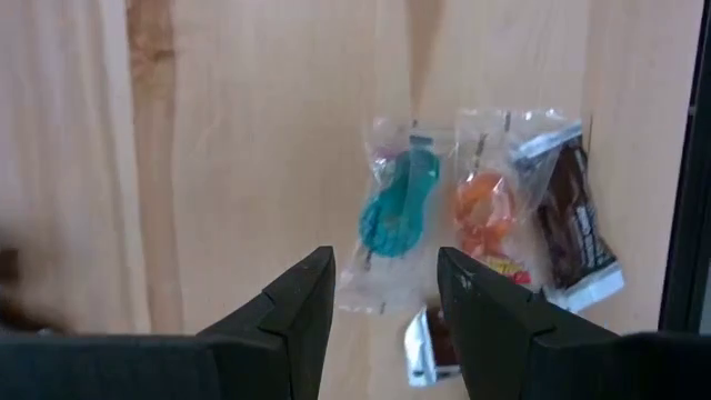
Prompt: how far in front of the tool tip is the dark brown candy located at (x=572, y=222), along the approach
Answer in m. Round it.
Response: around 0.04 m

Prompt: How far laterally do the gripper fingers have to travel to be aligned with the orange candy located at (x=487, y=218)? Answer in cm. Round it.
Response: 4 cm to the right

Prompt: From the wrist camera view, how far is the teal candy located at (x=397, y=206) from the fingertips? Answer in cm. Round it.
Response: around 4 cm

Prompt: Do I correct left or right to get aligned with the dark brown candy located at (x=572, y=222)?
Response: right

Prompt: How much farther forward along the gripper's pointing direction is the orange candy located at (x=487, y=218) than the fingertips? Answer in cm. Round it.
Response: around 4 cm

